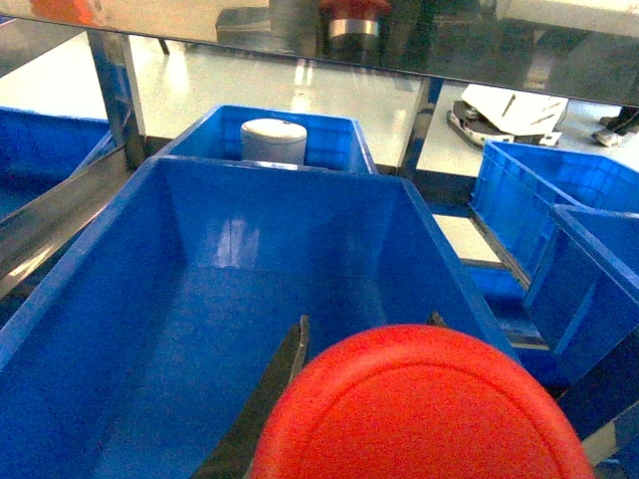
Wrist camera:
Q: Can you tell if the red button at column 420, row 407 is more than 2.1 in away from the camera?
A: yes
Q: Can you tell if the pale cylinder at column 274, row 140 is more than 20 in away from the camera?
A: yes
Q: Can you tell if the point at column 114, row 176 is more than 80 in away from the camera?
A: no
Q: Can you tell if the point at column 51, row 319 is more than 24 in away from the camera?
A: no
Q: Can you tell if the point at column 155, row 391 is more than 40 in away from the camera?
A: no
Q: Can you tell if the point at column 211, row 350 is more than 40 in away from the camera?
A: no
